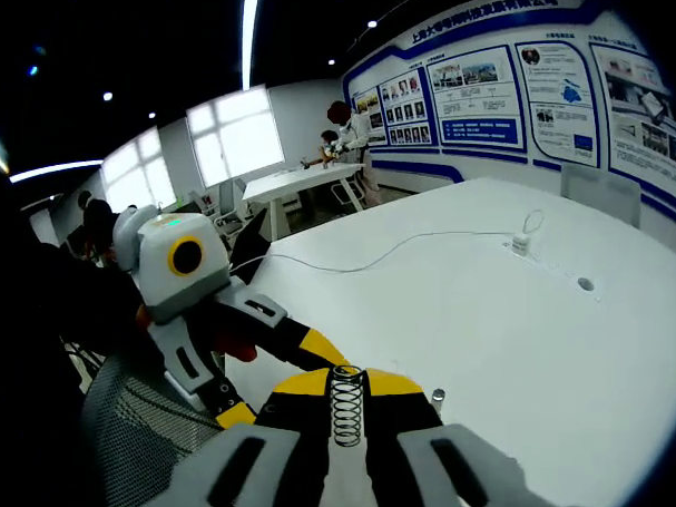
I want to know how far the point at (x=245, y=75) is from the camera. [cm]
It's about 269 cm away.
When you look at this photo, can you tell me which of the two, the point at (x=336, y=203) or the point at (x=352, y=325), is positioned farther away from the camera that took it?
the point at (x=336, y=203)
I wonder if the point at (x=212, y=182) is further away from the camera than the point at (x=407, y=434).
Yes.
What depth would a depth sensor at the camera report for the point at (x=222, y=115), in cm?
The depth is 353 cm.
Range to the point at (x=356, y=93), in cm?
Somewhere near 370 cm.
